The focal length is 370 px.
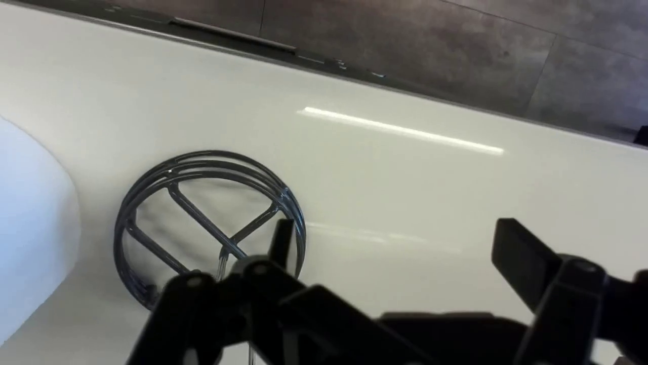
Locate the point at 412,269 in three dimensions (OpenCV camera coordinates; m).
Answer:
(0.089, 0.088, 0.388)

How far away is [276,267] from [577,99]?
1593 millimetres

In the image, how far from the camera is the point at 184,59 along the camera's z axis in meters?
0.281

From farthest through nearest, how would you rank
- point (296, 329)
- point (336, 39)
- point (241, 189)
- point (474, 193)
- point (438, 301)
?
point (336, 39)
point (438, 301)
point (474, 193)
point (241, 189)
point (296, 329)

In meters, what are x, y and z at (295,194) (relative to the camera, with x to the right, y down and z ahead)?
(-0.028, 0.008, 0.335)

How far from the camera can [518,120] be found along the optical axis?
13.52 inches

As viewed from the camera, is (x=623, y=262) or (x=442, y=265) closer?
(x=442, y=265)

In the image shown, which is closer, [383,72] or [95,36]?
[95,36]

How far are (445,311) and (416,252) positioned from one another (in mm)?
91

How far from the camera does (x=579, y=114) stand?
1385 mm

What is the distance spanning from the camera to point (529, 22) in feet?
4.035

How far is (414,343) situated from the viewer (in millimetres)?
79

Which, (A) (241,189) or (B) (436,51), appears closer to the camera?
(A) (241,189)

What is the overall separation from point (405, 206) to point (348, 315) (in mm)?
281

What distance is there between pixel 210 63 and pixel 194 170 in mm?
86

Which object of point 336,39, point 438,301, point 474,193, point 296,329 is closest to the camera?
point 296,329

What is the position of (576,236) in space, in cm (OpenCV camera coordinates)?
(27.3, 5.6, 40.7)

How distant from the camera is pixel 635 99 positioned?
1379 mm

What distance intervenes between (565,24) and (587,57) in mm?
157

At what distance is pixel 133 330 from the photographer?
1.210 ft

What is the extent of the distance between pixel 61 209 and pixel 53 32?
0.439 ft

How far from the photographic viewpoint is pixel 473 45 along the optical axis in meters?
1.235

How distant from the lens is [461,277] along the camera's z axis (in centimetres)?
40.2
